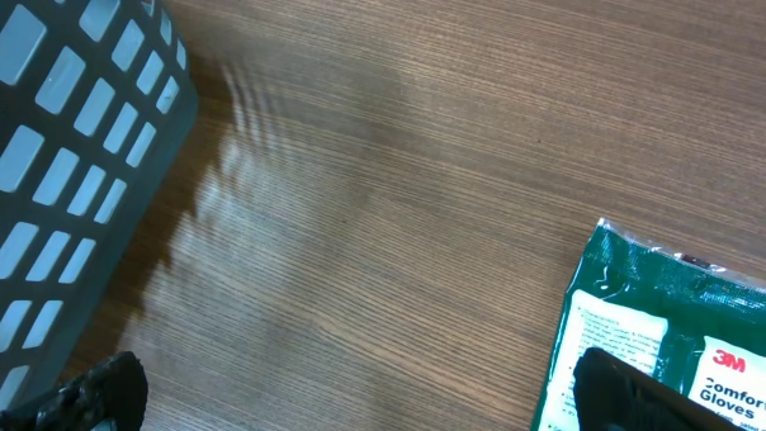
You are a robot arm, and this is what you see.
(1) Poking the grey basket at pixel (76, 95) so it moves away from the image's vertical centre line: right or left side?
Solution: right
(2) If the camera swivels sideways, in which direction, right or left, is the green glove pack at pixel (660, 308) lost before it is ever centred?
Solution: left
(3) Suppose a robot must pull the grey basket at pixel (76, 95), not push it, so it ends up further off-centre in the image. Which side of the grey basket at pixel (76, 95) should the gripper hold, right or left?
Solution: left
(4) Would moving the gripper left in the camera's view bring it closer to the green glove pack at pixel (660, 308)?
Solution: no
